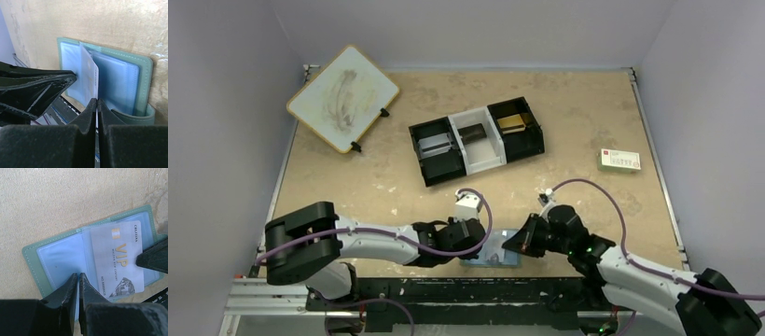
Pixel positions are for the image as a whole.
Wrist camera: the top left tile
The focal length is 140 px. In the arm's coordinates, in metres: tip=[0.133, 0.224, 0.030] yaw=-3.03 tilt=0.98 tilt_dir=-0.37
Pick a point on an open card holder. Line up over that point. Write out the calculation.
Open card holder: pixel (145, 81)
Where the gripper would land: (106, 96)
Offset right in the image ~ 0.042 m
Offset up in the image ~ 0.035 m
Image right, in the arm's axes = (cos(yaw), sin(yaw)) = (cos(-3.03), sin(-3.03)) = (-0.994, -0.111)
Image up, in the arm's axes = (-sin(yaw), cos(yaw)) = (0.111, -0.994)
Move = offset right * image right + offset up * image up = 0.042 * (-0.994, -0.111) + 0.035 * (0.111, -0.994) = (-0.038, -0.039) m
New position = tip + move = (0.133, 0.224) + (-0.038, -0.039) = (0.095, 0.185) m
Length of the move = sqrt((-0.038)**2 + (-0.039)**2) = 0.054 m
Already lined up (within 0.02 m)? 0.054 >= 0.02, so no
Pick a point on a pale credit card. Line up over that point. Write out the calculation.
Pale credit card: pixel (88, 75)
Where the gripper would land: (106, 96)
Offset right in the image ~ -0.027 m
Offset up in the image ~ 0.018 m
Image right, in the arm's axes = (cos(yaw), sin(yaw)) = (cos(-3.03), sin(-3.03)) = (-0.994, -0.111)
Image up, in the arm's axes = (-sin(yaw), cos(yaw)) = (0.111, -0.994)
Move = offset right * image right + offset up * image up = -0.027 * (-0.994, -0.111) + 0.018 * (0.111, -0.994) = (0.029, -0.015) m
New position = tip + move = (0.133, 0.224) + (0.029, -0.015) = (0.162, 0.209) m
Length of the move = sqrt(0.029**2 + (-0.015)**2) = 0.033 m
Already lined up (within 0.02 m)? 0.033 >= 0.02, so no
